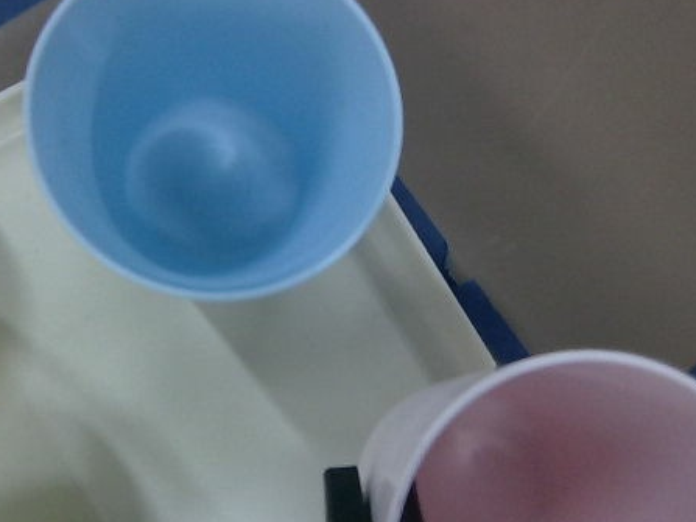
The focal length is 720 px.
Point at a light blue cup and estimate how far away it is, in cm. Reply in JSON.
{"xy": [214, 114], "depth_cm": 22.6}
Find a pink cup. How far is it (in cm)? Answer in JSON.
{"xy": [586, 486], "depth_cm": 19.3}
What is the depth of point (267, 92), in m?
0.21
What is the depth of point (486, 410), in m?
0.21
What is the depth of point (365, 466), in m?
0.18
